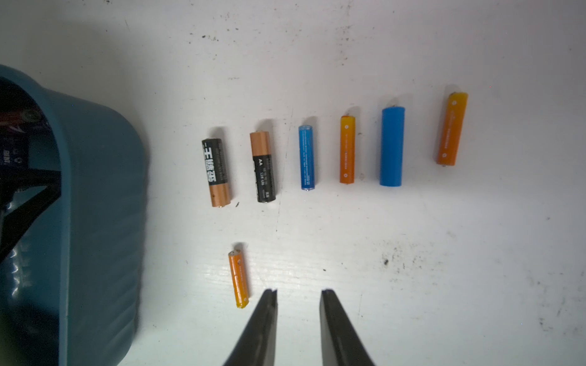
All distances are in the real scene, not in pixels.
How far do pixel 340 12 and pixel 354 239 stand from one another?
0.496ft

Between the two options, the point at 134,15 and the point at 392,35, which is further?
the point at 134,15

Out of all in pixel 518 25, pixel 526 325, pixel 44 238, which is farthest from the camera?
pixel 44 238

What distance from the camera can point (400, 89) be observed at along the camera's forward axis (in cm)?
14.5

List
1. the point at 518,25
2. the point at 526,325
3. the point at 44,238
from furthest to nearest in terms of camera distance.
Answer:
the point at 44,238, the point at 526,325, the point at 518,25

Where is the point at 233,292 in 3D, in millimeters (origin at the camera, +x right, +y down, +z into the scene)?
(-52, 88, 182)

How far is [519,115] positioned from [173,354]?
1.084ft

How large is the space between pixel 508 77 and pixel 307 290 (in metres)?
0.197

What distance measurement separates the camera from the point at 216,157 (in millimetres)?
156

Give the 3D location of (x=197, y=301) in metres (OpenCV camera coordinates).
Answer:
(-0.085, 0.099, 0.188)

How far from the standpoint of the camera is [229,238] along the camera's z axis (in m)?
0.175

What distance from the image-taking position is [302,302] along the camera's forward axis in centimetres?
17.4

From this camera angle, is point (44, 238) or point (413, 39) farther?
point (44, 238)

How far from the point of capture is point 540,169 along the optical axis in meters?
0.140

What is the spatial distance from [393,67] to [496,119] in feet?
0.247

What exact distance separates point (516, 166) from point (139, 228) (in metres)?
0.279

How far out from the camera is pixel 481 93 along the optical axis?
0.455 ft

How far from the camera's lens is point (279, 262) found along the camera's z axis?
0.172 metres

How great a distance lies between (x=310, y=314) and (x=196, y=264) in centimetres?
10.4

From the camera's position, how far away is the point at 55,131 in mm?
108

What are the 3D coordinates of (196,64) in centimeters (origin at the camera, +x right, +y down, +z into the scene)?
(-7.4, -8.4, 16.0)

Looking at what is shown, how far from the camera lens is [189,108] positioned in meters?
0.165
